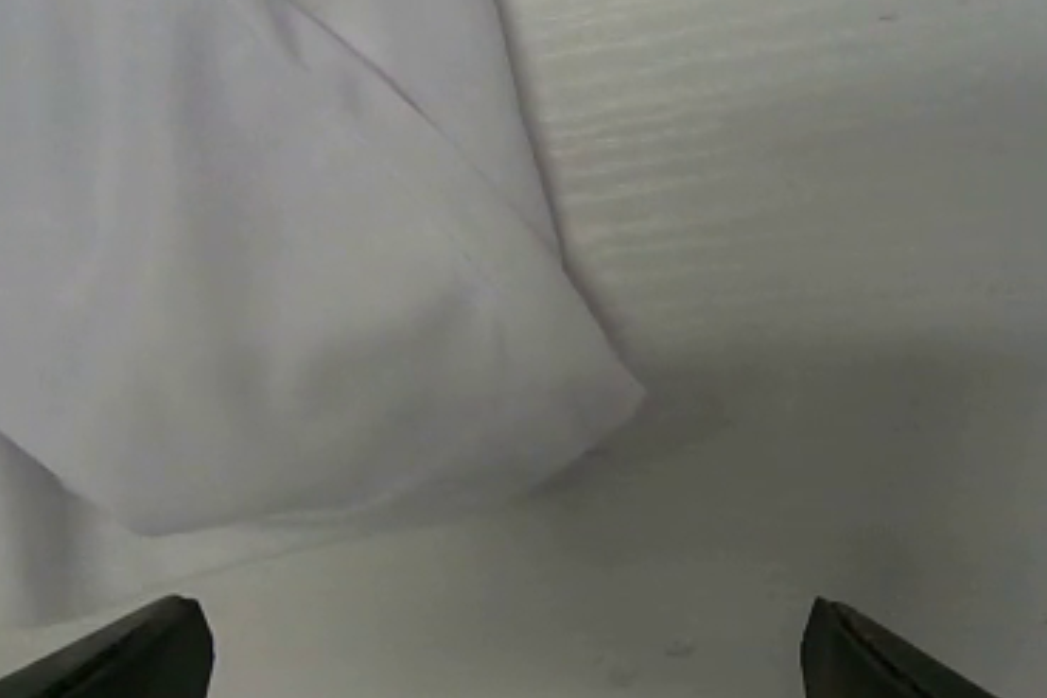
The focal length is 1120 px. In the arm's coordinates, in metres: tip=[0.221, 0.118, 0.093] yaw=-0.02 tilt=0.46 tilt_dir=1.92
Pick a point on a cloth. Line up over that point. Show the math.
Cloth: pixel (100, 239)
Going straight down, the gripper lands at: (593, 404)
Offset right in the image ≈ -0.101 m
Offset up in the image ≈ 0.029 m
Image right, in the arm's axes = (cos(yaw), sin(yaw)) = (cos(-0.02), sin(-0.02)) = (1.000, -0.020)
Image up, in the arm's axes = (-sin(yaw), cos(yaw)) = (0.020, 1.000)
Move = offset right × image right + offset up × image up = -0.101 × (1.000, -0.020) + 0.029 × (0.020, 1.000) = (-0.100, 0.031) m
Target = tip + move = (0.221, 0.118) + (-0.100, 0.031) = (0.121, 0.149) m
Length of the move = √((-0.100)² + 0.031²) = 0.105 m
Already lined up (within 0.02 m)? 0.105 ≥ 0.02, so no
